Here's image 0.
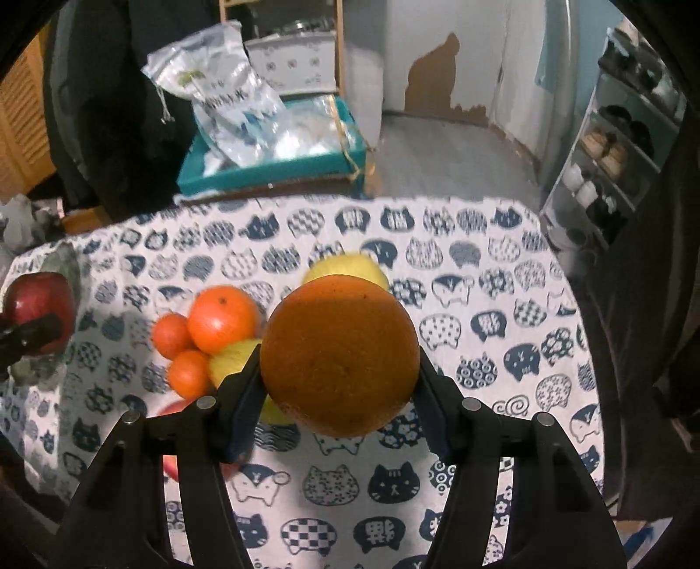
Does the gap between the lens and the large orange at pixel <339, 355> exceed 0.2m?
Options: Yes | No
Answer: No
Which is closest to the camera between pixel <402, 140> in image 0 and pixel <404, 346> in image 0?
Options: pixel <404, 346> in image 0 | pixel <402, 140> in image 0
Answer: pixel <404, 346> in image 0
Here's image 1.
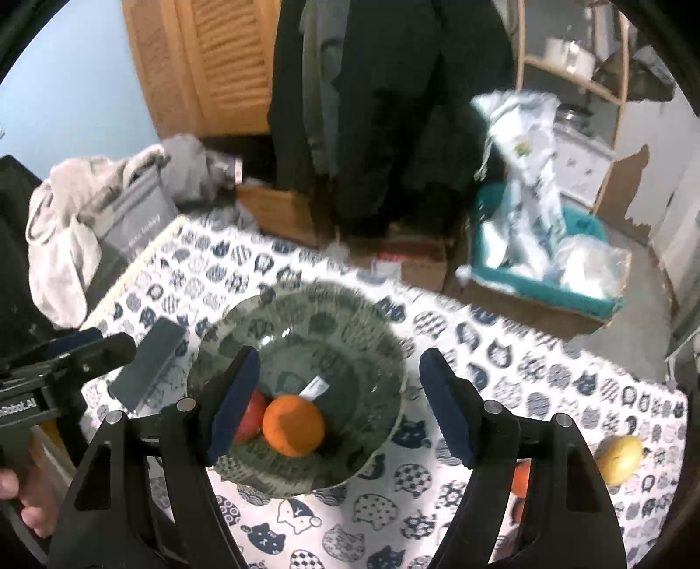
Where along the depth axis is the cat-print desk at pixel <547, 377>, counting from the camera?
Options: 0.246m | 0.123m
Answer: 0.246m
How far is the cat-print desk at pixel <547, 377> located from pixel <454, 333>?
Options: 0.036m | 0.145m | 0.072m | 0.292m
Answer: 0.145m
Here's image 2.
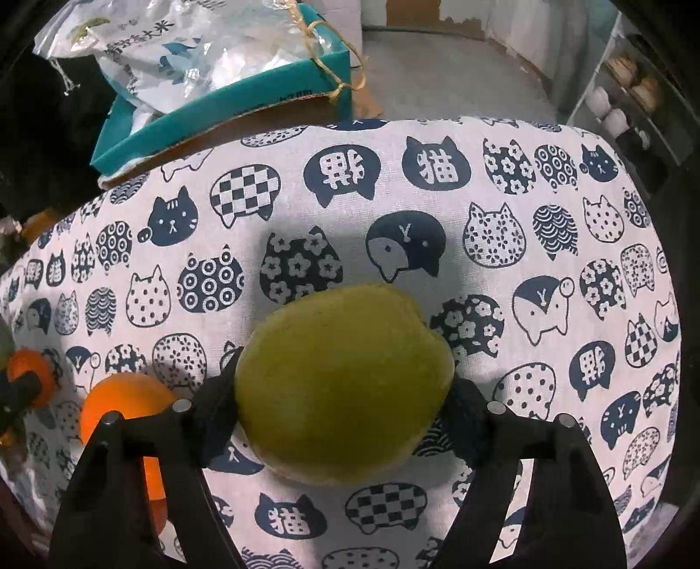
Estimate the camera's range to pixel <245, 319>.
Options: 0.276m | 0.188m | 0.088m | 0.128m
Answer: 0.128m
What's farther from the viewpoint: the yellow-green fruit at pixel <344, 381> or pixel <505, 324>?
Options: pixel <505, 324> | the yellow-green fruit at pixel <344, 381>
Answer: pixel <505, 324>
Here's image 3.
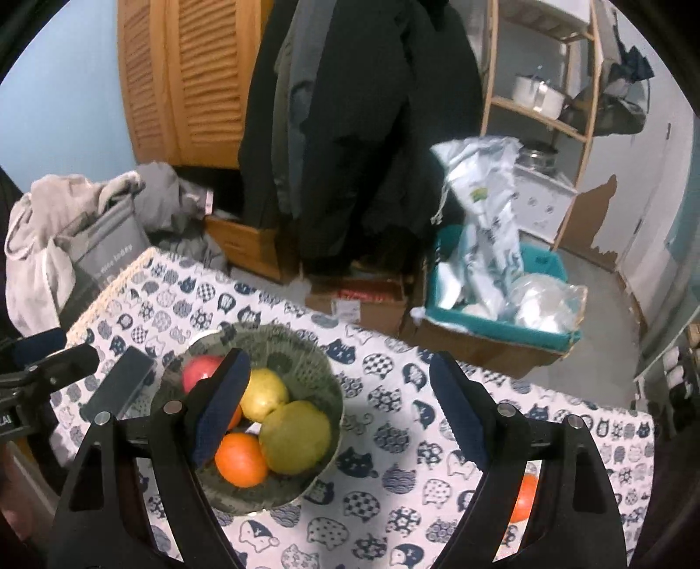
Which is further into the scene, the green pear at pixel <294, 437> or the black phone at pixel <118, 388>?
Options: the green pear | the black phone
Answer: the black phone
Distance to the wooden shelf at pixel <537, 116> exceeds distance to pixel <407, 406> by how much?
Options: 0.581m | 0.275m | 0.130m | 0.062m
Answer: 0.130m
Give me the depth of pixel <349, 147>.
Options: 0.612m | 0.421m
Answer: 0.421m
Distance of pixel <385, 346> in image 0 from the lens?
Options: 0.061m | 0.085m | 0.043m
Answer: 0.085m
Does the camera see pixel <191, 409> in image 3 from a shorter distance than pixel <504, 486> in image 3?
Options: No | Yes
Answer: No
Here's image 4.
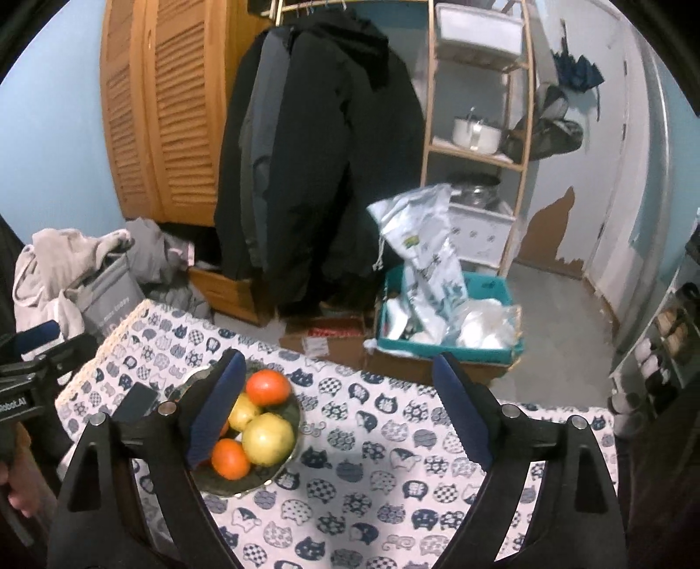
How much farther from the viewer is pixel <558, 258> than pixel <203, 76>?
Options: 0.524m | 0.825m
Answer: 0.825m
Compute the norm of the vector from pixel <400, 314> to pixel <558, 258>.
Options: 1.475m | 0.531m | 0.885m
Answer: 1.475m
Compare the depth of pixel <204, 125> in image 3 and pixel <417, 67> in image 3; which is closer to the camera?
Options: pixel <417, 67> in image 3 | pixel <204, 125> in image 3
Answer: pixel <417, 67> in image 3
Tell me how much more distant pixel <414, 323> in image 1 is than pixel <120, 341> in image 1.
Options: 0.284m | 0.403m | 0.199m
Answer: 0.199m
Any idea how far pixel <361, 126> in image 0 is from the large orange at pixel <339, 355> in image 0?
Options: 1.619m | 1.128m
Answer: 1.128m
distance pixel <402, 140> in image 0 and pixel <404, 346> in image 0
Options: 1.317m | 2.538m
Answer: 1.317m
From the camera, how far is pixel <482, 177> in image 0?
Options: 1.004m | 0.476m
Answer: 1.004m
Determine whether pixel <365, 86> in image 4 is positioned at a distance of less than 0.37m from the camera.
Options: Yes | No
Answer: No
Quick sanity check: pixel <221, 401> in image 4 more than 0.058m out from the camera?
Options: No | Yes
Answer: Yes
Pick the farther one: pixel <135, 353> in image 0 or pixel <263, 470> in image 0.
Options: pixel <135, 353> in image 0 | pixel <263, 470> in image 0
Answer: pixel <135, 353> in image 0
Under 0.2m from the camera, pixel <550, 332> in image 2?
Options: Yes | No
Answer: Yes
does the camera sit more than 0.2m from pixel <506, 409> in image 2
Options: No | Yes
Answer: No
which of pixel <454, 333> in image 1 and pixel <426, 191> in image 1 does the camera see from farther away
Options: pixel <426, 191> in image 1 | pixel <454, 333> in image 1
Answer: pixel <426, 191> in image 1
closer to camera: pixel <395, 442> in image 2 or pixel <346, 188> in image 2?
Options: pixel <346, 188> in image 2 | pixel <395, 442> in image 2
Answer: pixel <395, 442> in image 2
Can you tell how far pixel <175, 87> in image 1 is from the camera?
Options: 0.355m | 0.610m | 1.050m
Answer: 0.610m
